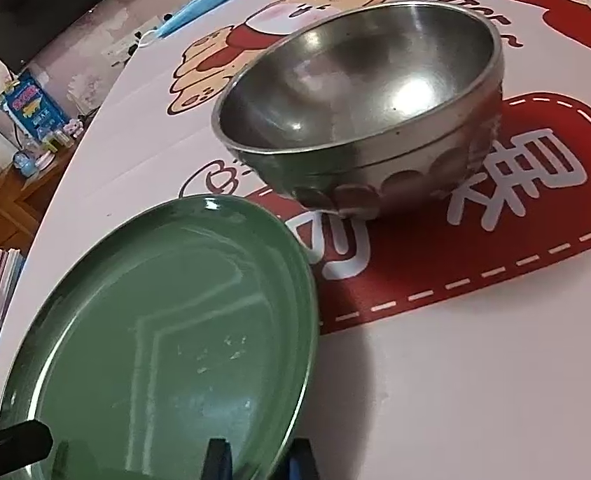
Query: Find the distance between the dented steel bowl @ (x=360, y=103) and the camera. Reply in plain English.
Result: The camera sees the dented steel bowl @ (x=360, y=103) at a depth of 17.2 cm.
Query: Camera-to-spot at (x=92, y=462) range? Reply in plain English.
Result: The spot at (x=92, y=462) sits 13.9 cm from the camera.
Query: What is the distance between the camera and the spot at (x=384, y=115)? Reply in plain English.
Result: The picture puts the spot at (x=384, y=115) at a depth of 16.8 cm.
Query: What distance is the spot at (x=322, y=227) from the camera at? Reply in plain English.
Result: Along the camera's viewing axis, the spot at (x=322, y=227) is 18.2 cm out.
